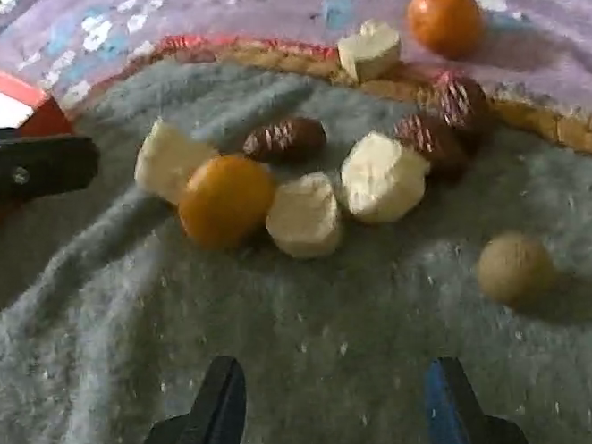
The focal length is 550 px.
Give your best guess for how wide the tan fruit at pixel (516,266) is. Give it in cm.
2.3 centimeters.

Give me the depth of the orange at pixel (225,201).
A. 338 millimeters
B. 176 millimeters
B.

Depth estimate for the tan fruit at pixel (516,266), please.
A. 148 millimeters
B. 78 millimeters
A.

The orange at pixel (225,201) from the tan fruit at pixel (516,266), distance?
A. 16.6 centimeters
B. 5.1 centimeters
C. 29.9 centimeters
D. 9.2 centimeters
D.

